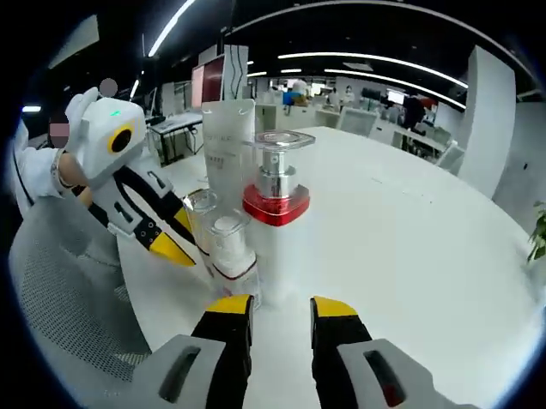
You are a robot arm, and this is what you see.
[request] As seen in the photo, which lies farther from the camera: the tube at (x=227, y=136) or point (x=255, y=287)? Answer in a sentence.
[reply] I'd go with point (x=255, y=287).
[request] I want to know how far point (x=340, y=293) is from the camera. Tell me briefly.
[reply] About 0.185 meters.
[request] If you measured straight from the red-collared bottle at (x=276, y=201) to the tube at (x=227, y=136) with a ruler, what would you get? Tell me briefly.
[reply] About 0.057 meters apart.
